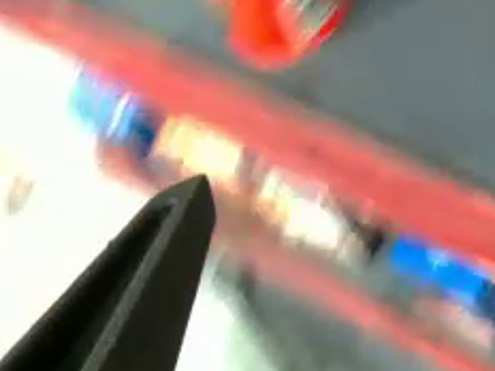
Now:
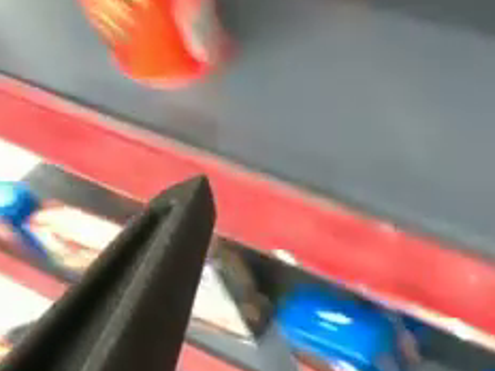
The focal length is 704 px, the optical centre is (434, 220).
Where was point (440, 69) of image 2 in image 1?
out of view
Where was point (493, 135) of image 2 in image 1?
out of view
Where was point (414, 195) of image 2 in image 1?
out of view
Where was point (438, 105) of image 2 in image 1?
out of view
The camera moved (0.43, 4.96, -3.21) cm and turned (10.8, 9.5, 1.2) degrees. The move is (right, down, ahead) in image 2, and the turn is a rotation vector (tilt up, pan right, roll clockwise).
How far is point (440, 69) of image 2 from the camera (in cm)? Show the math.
Match in image 1: out of view, so can't triangulate
Estimated depth ~ 38.9 cm
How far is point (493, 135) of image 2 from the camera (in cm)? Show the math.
Match in image 1: out of view, so can't triangulate
Estimated depth ~ 36.2 cm
